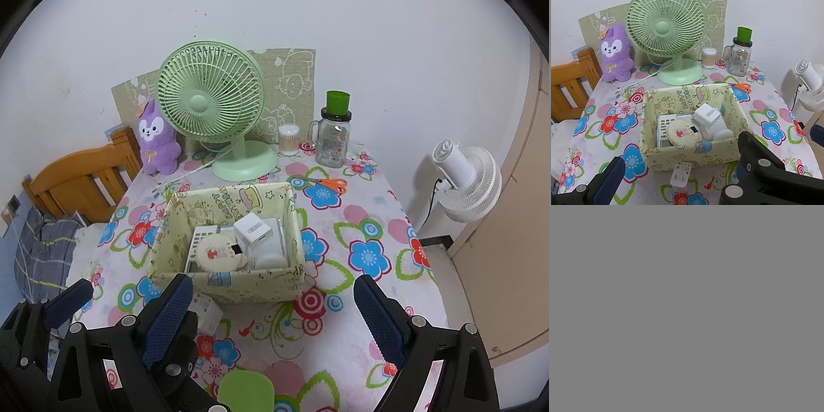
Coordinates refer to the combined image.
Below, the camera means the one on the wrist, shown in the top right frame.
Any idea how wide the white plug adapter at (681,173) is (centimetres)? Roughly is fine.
3

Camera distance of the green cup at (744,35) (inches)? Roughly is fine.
15

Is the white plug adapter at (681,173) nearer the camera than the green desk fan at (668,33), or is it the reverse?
white plug adapter

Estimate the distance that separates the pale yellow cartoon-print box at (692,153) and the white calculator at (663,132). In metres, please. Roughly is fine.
0.12

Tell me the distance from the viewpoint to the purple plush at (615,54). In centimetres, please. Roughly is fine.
45

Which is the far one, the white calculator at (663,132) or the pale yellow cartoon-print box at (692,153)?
white calculator

